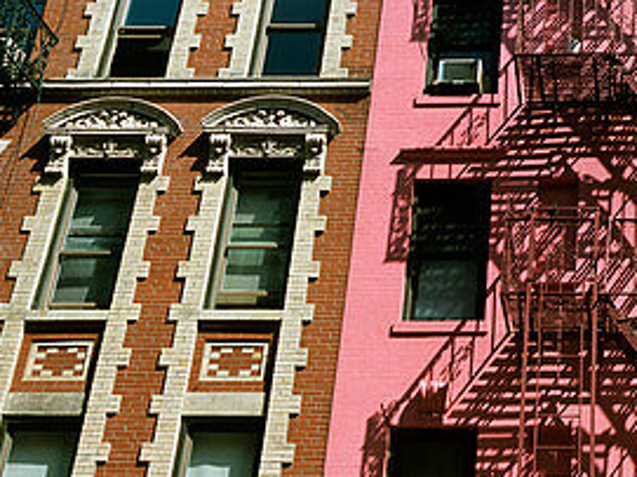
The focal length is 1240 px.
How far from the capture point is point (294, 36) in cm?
1724

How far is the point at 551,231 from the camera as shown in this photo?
47.5ft

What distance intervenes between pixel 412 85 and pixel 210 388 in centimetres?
472

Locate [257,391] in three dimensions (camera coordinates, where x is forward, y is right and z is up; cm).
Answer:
(1411, -60, -168)

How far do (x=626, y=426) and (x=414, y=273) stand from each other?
324 cm

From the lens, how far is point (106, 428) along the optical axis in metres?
14.1

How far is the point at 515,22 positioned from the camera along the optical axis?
642 inches

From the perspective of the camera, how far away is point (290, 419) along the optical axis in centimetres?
1379

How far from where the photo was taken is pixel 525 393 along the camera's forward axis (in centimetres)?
1293

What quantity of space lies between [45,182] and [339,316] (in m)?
4.25

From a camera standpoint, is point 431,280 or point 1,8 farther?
point 1,8

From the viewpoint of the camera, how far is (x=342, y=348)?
1417 centimetres

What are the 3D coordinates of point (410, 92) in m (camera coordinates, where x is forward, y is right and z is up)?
(16.07, 1.21, 1.87)

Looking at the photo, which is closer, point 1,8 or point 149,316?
point 149,316

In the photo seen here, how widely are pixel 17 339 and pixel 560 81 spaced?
22.7ft

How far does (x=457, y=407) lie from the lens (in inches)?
533

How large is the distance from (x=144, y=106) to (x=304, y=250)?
3.10 metres

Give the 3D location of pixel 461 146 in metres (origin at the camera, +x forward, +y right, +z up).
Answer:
(15.39, 1.80, 1.13)

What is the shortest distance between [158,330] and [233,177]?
2282 millimetres

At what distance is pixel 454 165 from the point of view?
50.2 feet
